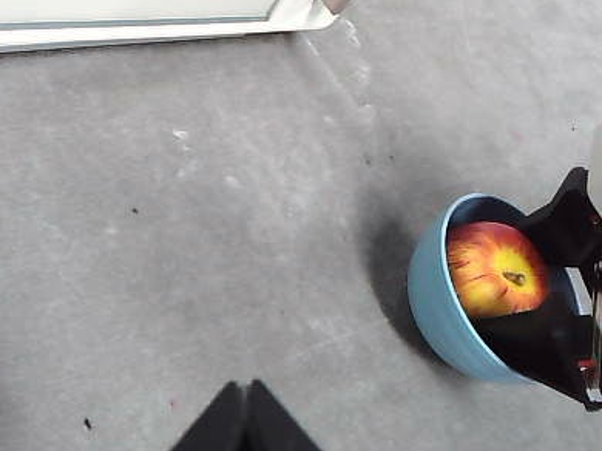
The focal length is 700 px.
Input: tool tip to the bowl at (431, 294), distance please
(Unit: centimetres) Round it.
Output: 29 centimetres
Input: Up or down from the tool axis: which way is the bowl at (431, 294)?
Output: down
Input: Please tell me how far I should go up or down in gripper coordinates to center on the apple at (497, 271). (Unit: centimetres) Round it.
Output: down: 9 centimetres
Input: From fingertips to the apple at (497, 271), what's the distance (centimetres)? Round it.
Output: 32 centimetres
